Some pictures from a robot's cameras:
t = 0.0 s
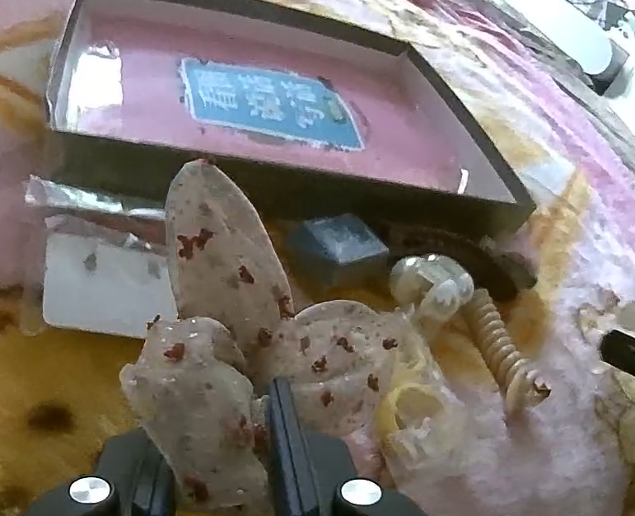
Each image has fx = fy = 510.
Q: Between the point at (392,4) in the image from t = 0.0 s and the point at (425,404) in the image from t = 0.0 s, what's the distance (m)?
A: Approx. 0.658 meters
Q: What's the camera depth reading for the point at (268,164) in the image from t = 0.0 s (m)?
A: Approx. 0.230 meters
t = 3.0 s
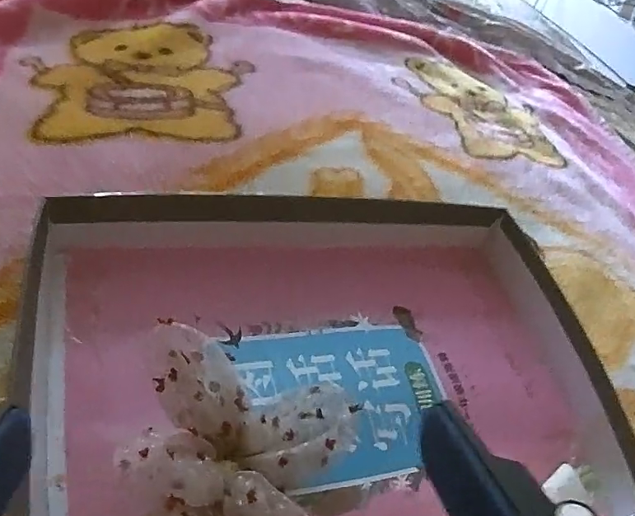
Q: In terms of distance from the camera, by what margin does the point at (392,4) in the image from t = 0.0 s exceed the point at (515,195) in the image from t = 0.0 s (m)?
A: Approx. 0.343 meters
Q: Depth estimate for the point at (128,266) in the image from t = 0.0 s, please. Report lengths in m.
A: Approx. 0.188 meters
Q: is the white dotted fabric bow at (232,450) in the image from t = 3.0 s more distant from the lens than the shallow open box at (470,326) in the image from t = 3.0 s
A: Nope
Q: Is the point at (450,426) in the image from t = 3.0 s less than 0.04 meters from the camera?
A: Nope
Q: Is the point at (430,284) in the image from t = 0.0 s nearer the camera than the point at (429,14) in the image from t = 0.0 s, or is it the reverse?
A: The point at (430,284) in the image from t = 0.0 s
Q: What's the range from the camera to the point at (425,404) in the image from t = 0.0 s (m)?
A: Approx. 0.201 meters
